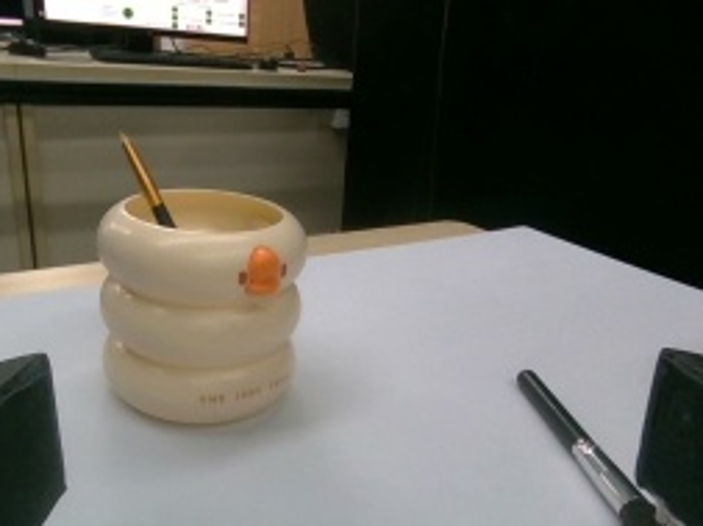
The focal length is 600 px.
Q1. What's the minimum gripper opening that fits around the cream ringed holder near [204, 310] in cm?
A1. ~9.6cm.

Q2. Measure the cream ringed holder near [204, 310] to the black makeup brush near [598, 463], straight line. (in cm)
A2. ~20.2cm.

